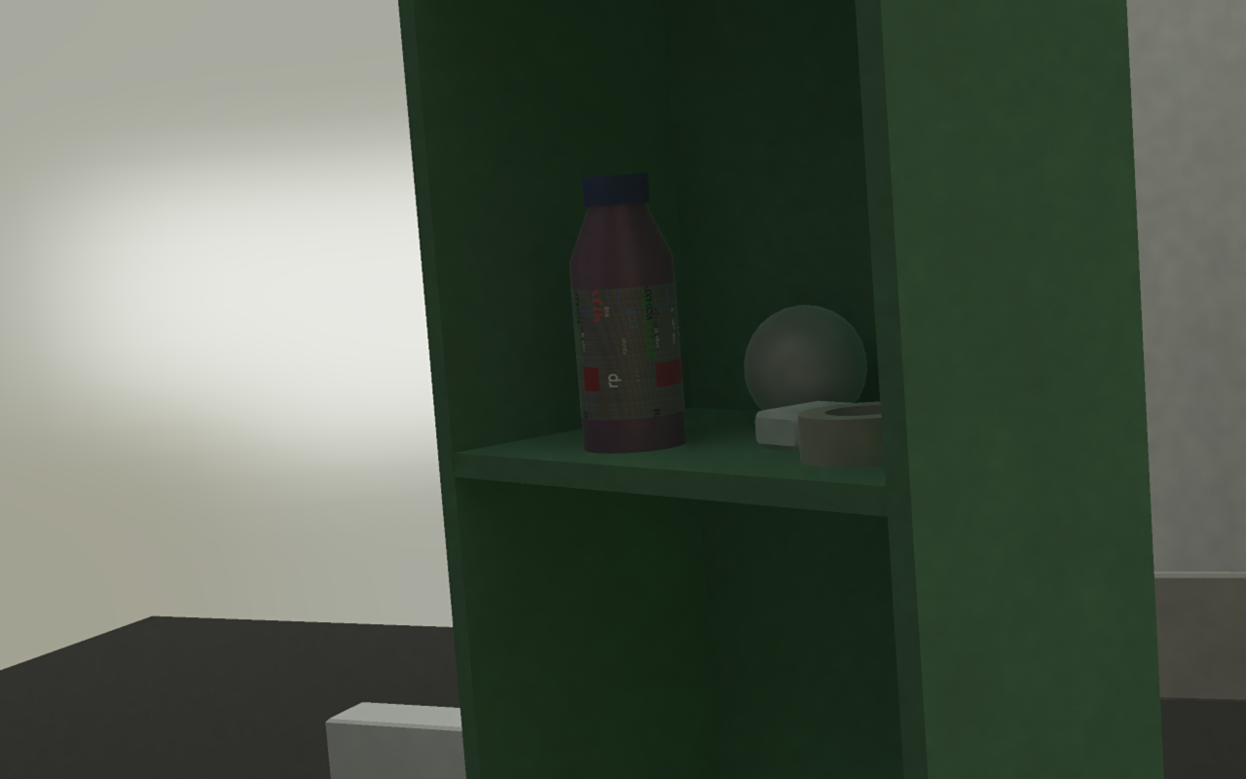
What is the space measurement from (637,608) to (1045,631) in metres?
0.271

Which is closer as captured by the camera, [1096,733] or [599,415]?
[1096,733]

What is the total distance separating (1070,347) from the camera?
740 millimetres

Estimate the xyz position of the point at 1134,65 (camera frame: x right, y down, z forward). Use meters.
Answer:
(1.437, -0.909, 5.206)

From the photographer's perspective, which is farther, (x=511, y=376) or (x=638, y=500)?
(x=638, y=500)

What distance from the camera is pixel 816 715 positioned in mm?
939

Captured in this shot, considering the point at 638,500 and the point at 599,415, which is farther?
the point at 638,500

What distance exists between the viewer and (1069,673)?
745 mm

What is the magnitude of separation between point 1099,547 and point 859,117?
9.39 inches

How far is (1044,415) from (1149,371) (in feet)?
15.613

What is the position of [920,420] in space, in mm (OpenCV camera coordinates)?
(108, 11, 675)

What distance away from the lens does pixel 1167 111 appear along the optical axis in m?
5.102

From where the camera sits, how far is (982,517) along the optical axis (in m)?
0.702

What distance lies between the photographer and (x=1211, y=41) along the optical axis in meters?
4.914

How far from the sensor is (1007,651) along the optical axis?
0.715m

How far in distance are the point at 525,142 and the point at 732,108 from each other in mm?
110

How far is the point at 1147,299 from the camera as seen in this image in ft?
17.283
